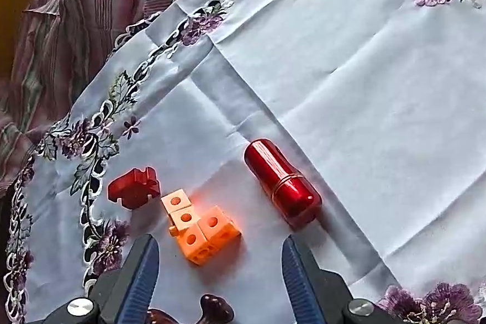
In image coordinates where x increases rightward, what sign, positive or negative, does the horizontal displacement from the red cylinder at pixel (292, 194) to the red wooden block at pixel (136, 184) have?
Answer:
Negative
If the picture were rotated 90 degrees clockwise, would the red wooden block at pixel (136, 184) appear below or above the red cylinder at pixel (292, 194)?
Answer:
Above
If this photo were flipped top-to-bottom, on which side of centre would the cloth at pixel (443, 59) be: left or right?
Answer:
Right
